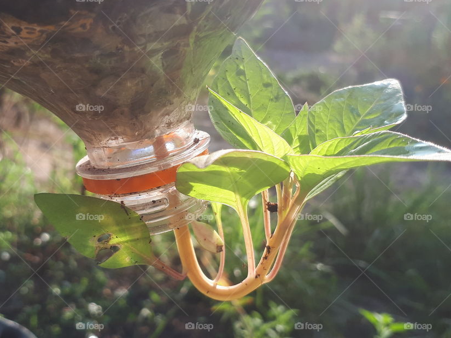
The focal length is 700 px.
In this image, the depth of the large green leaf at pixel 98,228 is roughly 161 mm.
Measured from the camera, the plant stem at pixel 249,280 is 161 mm away.
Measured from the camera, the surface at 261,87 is 176 mm away.
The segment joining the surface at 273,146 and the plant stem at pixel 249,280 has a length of 32 mm.
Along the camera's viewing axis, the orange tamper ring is 161 mm out.
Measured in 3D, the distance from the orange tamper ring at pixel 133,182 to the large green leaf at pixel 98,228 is 13 mm.
